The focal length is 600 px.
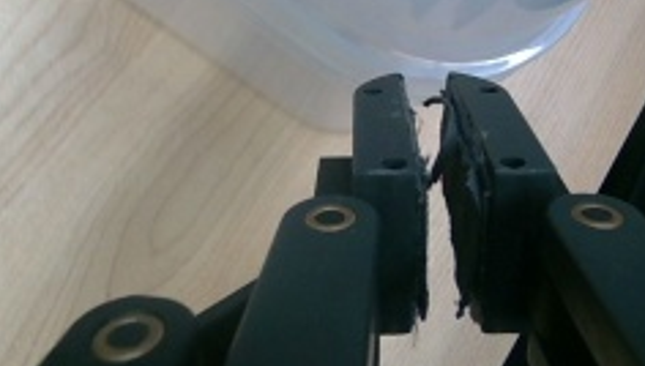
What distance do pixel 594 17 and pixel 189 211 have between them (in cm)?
18.0

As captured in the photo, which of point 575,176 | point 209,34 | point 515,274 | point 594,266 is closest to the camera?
point 594,266

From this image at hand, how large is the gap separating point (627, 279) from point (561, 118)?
18.7cm

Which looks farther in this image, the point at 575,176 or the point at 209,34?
the point at 575,176

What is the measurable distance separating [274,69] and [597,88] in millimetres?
134

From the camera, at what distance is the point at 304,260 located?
0.230 feet

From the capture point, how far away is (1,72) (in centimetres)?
20.6

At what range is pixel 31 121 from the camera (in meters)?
0.206

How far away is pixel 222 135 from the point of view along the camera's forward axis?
8.41 inches

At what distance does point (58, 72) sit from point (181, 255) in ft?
0.245

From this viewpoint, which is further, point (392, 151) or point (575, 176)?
point (575, 176)

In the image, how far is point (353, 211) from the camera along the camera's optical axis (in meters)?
0.078

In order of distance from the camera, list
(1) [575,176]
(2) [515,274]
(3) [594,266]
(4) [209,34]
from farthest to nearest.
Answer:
1. (1) [575,176]
2. (4) [209,34]
3. (2) [515,274]
4. (3) [594,266]

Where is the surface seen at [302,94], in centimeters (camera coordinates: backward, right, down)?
(-20.6, -0.7, -3.1)

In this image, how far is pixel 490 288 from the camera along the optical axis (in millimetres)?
84

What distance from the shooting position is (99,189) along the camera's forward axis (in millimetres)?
208

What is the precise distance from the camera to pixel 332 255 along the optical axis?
0.229 feet

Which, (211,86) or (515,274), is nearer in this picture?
(515,274)

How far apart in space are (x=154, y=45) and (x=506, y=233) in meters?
0.165

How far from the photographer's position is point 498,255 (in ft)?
0.272

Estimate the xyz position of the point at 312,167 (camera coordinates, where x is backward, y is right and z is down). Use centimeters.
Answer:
(-21.7, -0.3, -0.6)

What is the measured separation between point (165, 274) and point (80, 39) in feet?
0.281

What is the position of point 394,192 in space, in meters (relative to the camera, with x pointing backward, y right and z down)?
(-0.086, 0.011, 0.001)
